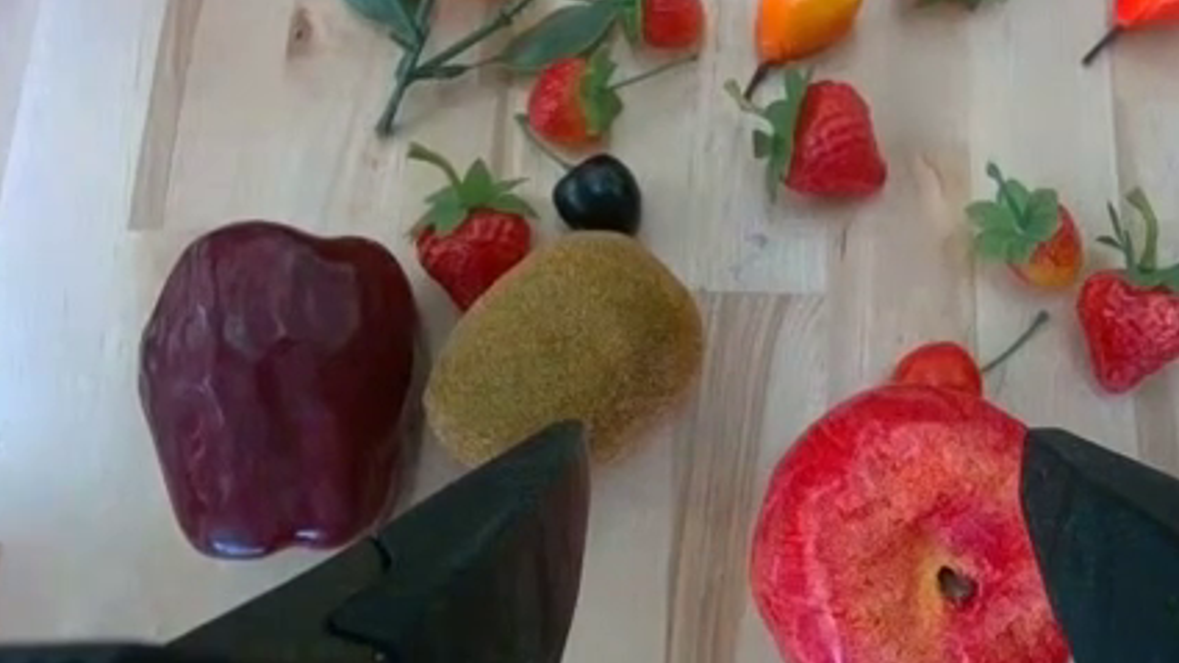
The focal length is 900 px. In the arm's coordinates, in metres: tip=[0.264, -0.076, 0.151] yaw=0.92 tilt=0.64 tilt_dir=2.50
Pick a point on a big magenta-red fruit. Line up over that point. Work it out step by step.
Big magenta-red fruit: at (284, 328)
Spot straight below the gripper: (778, 513)
Gap right in the picture ≈ -0.114 m
Gap up in the picture ≈ 0.043 m
Picture right, in the arm's axes = (cos(yaw), sin(yaw)) = (cos(0.92), sin(0.92)) = (0.606, 0.796)
Picture up, in the arm's axes = (-sin(yaw), cos(yaw)) = (-0.796, 0.606)
Move = gap right * picture right + gap up * picture up = -0.114 * (0.606, 0.796) + 0.043 * (-0.796, 0.606) = (-0.103, -0.065) m
Goal = tip + move = (0.264, -0.076) + (-0.103, -0.065) = (0.161, -0.141) m
Length of the move = sqrt((-0.103)^2 + (-0.065)^2) = 0.122 m
Lined up already (within 0.02 m)? 0.122 >= 0.02, so no
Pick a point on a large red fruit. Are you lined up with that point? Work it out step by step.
Large red fruit: at (894, 570)
Spot straight below the gripper: (778, 513)
Gap right in the picture ≈ 0.024 m
Gap up in the picture ≈ -0.012 m
Picture right, in the arm's axes = (cos(yaw), sin(yaw)) = (cos(0.92), sin(0.92)) = (0.606, 0.796)
Picture up, in the arm's axes = (-sin(yaw), cos(yaw)) = (-0.796, 0.606)
Move = gap right * picture right + gap up * picture up = 0.024 * (0.606, 0.796) + (-0.012) * (-0.796, 0.606) = (0.024, 0.012) m
Goal = tip + move = (0.264, -0.076) + (0.024, 0.012) = (0.288, -0.064) m
Length of the move = sqrt(0.024^2 + 0.012^2) = 0.027 m
Lined up (within 0.02 m)? 0.027 >= 0.02, so no
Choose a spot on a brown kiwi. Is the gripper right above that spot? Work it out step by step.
Brown kiwi: at (572, 342)
Spot straight below the gripper: (778, 513)
Gap right in the picture ≈ -0.047 m
Gap up in the picture ≈ 0.040 m
Picture right, in the arm's axes = (cos(yaw), sin(yaw)) = (cos(0.92), sin(0.92)) = (0.606, 0.796)
Picture up, in the arm's axes = (-sin(yaw), cos(yaw)) = (-0.796, 0.606)
Move = gap right * picture right + gap up * picture up = -0.047 * (0.606, 0.796) + 0.040 * (-0.796, 0.606) = (-0.060, -0.013) m
Goal = tip + move = (0.264, -0.076) + (-0.060, -0.013) = (0.204, -0.089) m
Length of the move = sqrt((-0.060)^2 + (-0.013)^2) = 0.061 m
Lined up (within 0.02 m)? 0.061 >= 0.02, so no
